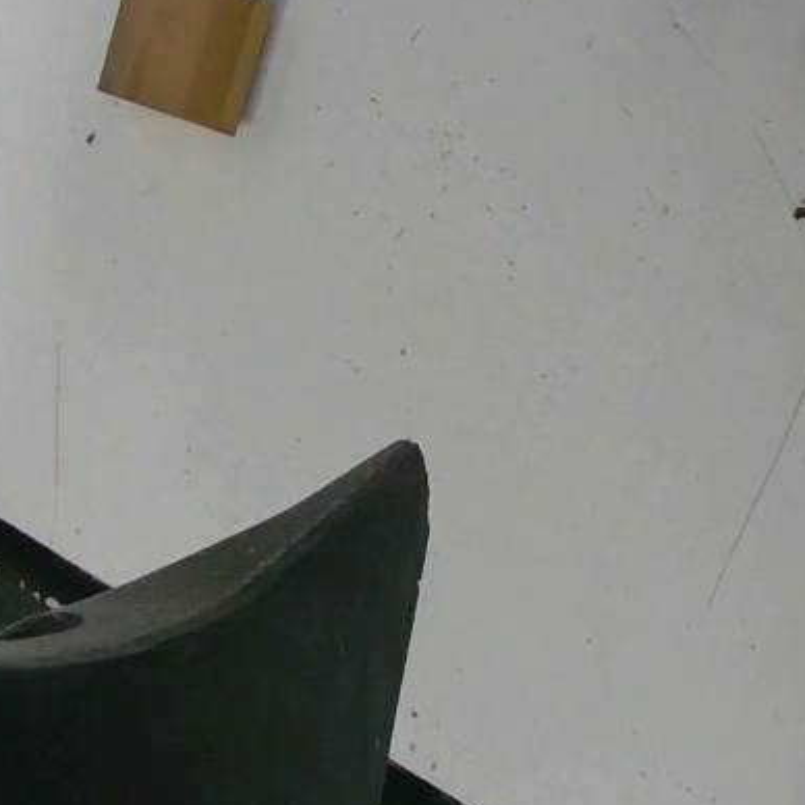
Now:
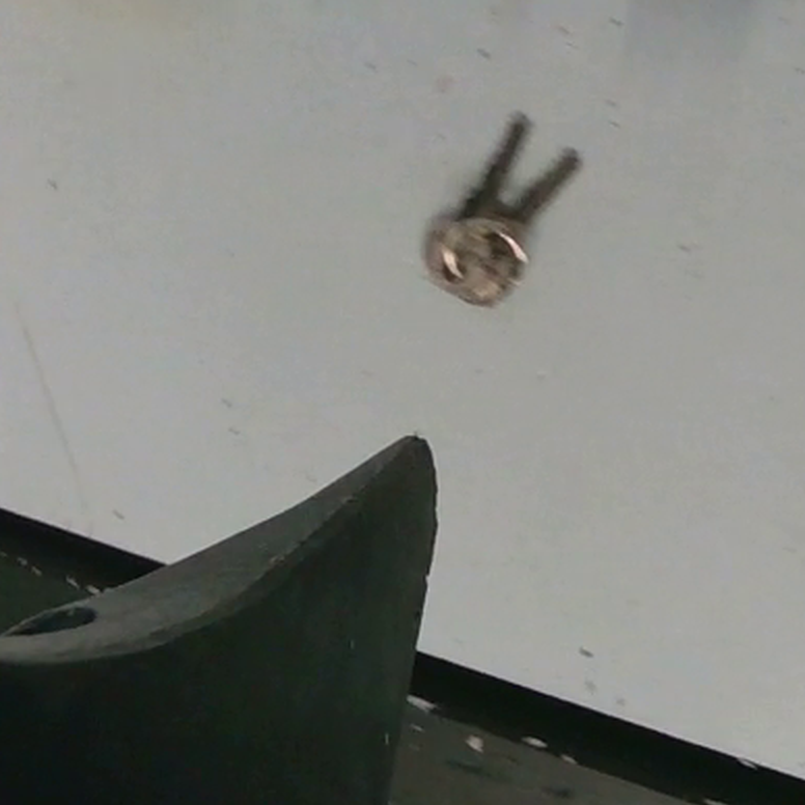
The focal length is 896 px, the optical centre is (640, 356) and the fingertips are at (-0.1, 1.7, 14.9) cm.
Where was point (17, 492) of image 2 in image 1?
[5, 500]
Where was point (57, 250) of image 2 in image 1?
[101, 310]
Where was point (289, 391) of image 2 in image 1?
[238, 444]
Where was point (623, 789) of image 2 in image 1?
out of view
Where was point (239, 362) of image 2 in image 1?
[208, 416]
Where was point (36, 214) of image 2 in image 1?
[95, 282]
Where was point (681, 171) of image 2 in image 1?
[551, 319]
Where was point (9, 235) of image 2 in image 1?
[71, 295]
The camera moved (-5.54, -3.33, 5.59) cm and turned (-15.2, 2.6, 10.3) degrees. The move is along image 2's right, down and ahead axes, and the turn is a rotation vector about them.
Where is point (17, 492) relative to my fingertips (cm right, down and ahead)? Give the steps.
In image 1: (5, 500)
Lens distortion: small
Without the rotation = (5, 500) rotated by (15.2, -2.6, -10.3) degrees = (-26, 379)
Parallax in y = 379 - 492 = -113 px
Pixels from centre = 379 - 356 = 23 px
Depth = (focal length * move down - pixels from centre * move ahead) / parallax = (896 * (-3.33) - 23 * 5.59) / (-113) = (-2983.68 - 128.57) / (-113) = -3112.25 / (-113) = 27.5 cm
Right of the camera ~ -19.4 cm
Down from the camera ~ 4.2 cm
Offset = (right, down, depth) - fingertips = (-19.4, 4.2, 27.5) - (-0.1, 1.7, 14.9) = (-19.3, 2.5, 12.6) cm
Between the fingers? no
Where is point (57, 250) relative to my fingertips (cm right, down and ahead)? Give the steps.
In image 1: (101, 310)
Lens distortion: small
Without the rotation = (101, 310) rotated by (15.2, -2.6, -10.3) degrees = (2, 169)
Parallax in y = 169 - 250 = -81 px
Pixels from centre = 169 - 356 = -187 px
Depth = (focal length * move down - pixels from centre * move ahead) / parallax = (896 * (-3.33) - (-187) * 5.59) / (-81) = (-2983.68 - (-1045.33)) / (-81) = -1938.35 / (-81) = 23.9 cm
Right of the camera ~ -15.8 cm
Down from the camera ~ -2.9 cm
Offset = (right, down, depth) - fingertips = (-15.8, -2.9, 23.9) - (-0.1, 1.7, 14.9) = (-15.7, -4.6, 9.0) cm
Between the fingers? no
